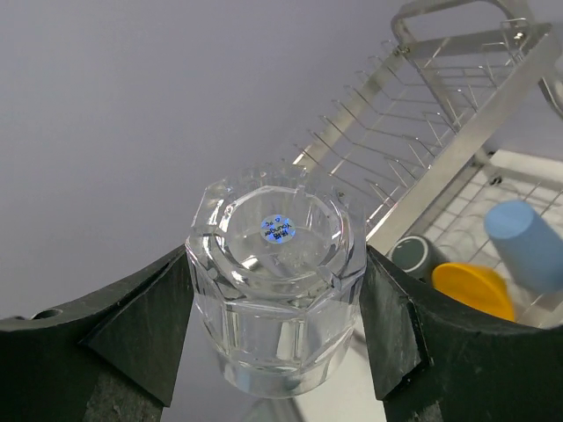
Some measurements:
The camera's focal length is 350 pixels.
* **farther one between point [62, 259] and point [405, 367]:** point [62, 259]
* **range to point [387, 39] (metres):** 0.62
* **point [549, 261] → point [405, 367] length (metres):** 0.48
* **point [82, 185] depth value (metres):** 0.53
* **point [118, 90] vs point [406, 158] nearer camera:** point [118, 90]
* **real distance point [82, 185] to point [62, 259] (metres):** 0.13
